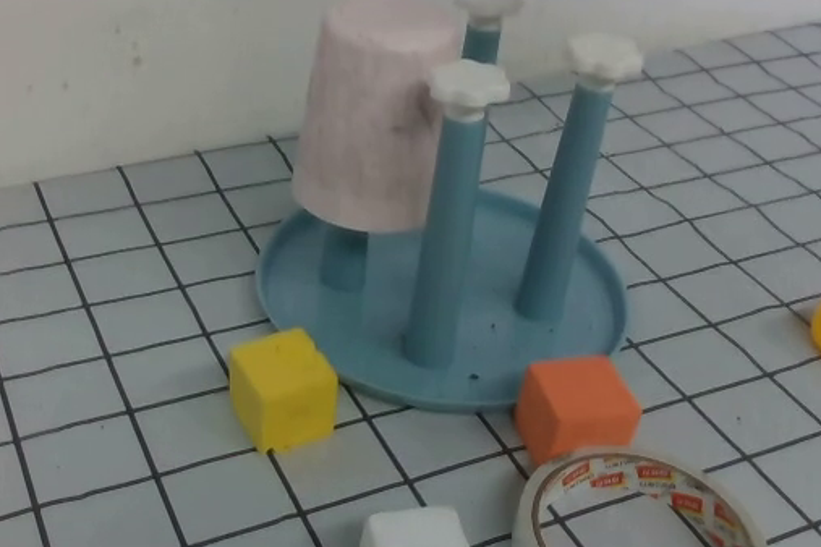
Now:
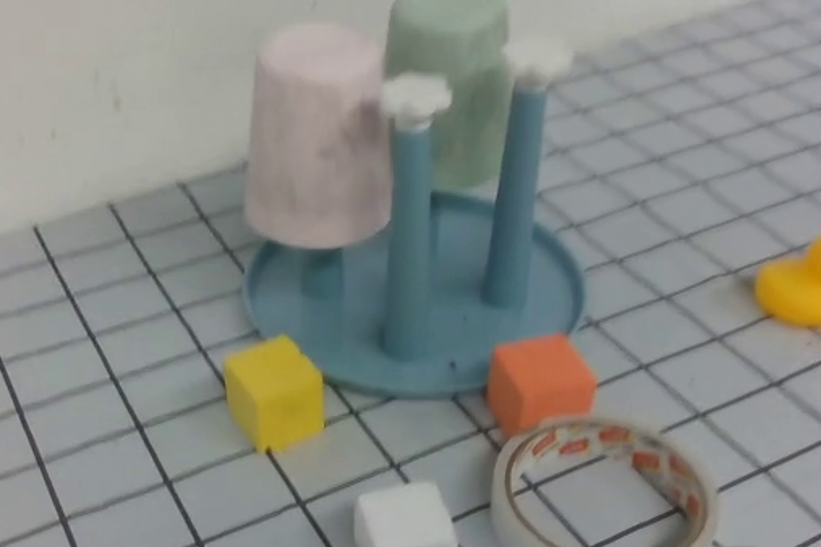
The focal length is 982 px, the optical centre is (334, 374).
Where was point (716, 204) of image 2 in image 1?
[771, 230]
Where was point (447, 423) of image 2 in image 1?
[469, 440]
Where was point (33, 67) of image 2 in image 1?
[51, 7]
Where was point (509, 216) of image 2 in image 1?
[555, 221]
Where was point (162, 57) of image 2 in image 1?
[192, 12]
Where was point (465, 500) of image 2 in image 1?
[484, 529]
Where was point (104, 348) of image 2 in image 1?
[99, 322]
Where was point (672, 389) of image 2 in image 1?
[717, 426]
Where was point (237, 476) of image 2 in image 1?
[233, 477]
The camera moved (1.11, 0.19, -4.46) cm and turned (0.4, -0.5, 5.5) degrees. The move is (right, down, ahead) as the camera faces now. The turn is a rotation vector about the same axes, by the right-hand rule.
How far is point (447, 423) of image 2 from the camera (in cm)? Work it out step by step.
Same point in image 1: (469, 440)
Lens distortion: small
Without the rotation = (469, 440) rotated by (-0.4, 0.5, -5.5) degrees = (484, 433)
Parallax in x = 484 - 447 = 37 px
Pixels from centre = 484 - 334 = 150 px
Depth = (focal length · move right - pixels from centre · move ahead) / parallax = (982 · 1.11 - 150 · (-4.46)) / 37 = (1090.02 - (-669)) / 37 = 1759.02 / 37 = 47.5 cm
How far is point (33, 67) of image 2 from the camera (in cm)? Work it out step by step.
Same point in image 1: (51, 7)
Lens distortion: small
Without the rotation = (51, 7) rotated by (-0.4, 0.5, -5.5) degrees = (28, 44)
Parallax in y = 44 - 67 = -23 px
Pixels from centre = 44 - 374 = -330 px
Depth = (focal length · move down - pixels from centre · move ahead) / parallax = (982 · 0.19 - (-330) · (-4.46)) / (-23) = (186.58 - 1471.8) / (-23) = -1285.22 / (-23) = 55.9 cm
